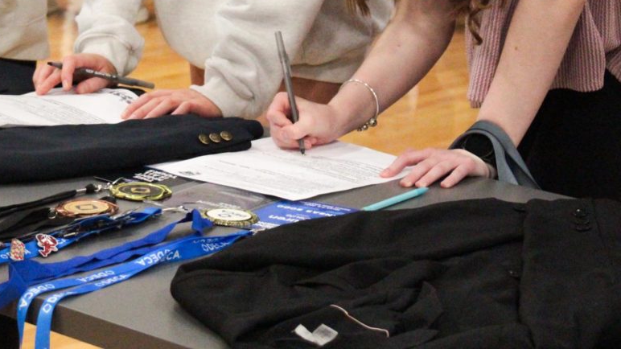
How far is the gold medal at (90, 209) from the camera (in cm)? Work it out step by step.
Edges: (55, 210), (116, 204)
Actual size ≈ 6.1 cm
Size in the image = √((116 - 55)² + (210 - 204)²) = 61 px
Focal length ≈ 2290 px
Depth = focal length · actual size / size in the image = 2290 · 6.1 / 61 = 229.0 cm
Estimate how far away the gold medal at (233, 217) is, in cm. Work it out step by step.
Edges: (203, 214), (257, 220)
Actual size ≈ 5.3 cm
Size in the image = √((257 - 203)² + (220 - 214)²) = 54 px
Depth = focal length · actual size / size in the image = 2290 · 5.3 / 54 = 224.8 cm
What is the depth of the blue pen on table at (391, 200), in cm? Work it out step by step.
Edges: (365, 211), (428, 188)
Actual size ≈ 6.8 cm
Size in the image = √((428 - 365)² + (211 - 188)²) = 67 px
Depth = focal length · actual size / size in the image = 2290 · 6.8 / 67 = 232.4 cm
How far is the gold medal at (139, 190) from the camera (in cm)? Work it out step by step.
Edges: (107, 189), (172, 194)
Actual size ≈ 6.6 cm
Size in the image = √((172 - 107)² + (194 - 189)²) = 65 px
Depth = focal length · actual size / size in the image = 2290 · 6.6 / 65 = 232.5 cm
